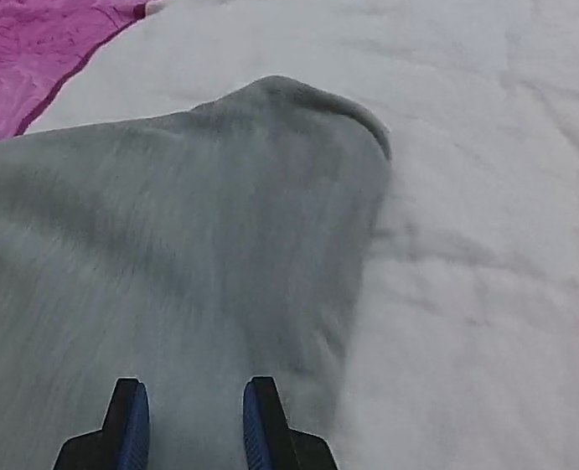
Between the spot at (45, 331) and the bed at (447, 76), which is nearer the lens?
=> spot at (45, 331)
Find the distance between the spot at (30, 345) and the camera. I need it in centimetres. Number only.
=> 14.6
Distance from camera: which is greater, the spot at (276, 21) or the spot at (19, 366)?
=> spot at (276, 21)
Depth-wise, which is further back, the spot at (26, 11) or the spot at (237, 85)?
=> spot at (26, 11)
